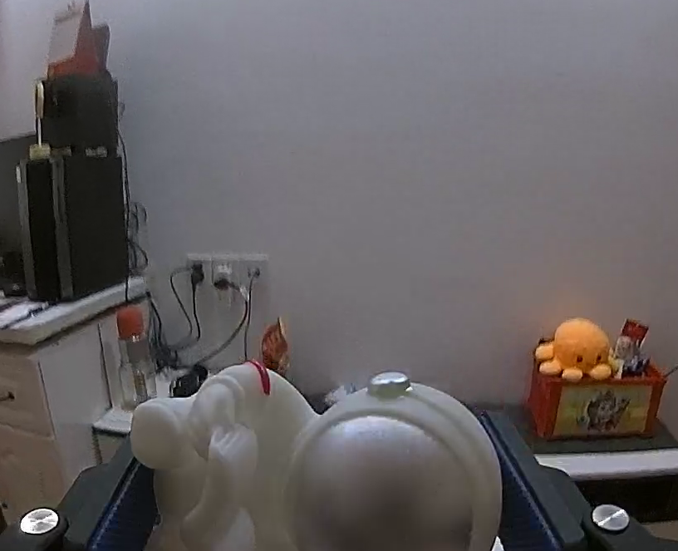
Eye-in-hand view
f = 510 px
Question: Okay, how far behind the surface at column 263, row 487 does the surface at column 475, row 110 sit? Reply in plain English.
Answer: The front-to-back separation from the surface at column 263, row 487 back to the surface at column 475, row 110 is 1.12 m.

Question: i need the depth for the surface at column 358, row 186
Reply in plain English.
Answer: The distance from the camera to the surface at column 358, row 186 is 1.30 m.

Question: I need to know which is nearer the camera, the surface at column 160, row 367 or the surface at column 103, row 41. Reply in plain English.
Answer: In the depth comparison of the surface at column 160, row 367 and the surface at column 103, row 41, the closer one is the surface at column 103, row 41.

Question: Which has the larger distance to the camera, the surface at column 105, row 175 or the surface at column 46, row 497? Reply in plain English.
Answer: Seen from the camera, of the surface at column 105, row 175 and the surface at column 46, row 497 the further one is the surface at column 105, row 175.

